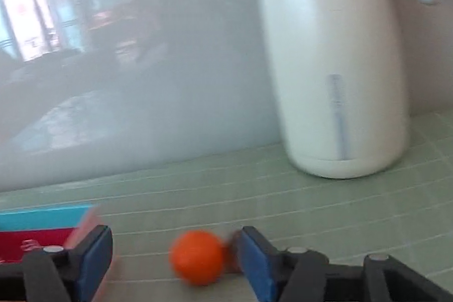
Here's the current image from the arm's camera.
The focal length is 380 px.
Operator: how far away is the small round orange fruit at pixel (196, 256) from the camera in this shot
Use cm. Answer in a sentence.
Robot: That's 24.4 centimeters.
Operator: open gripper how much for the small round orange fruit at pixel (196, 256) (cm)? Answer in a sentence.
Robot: That'd be about 4.1 centimeters.
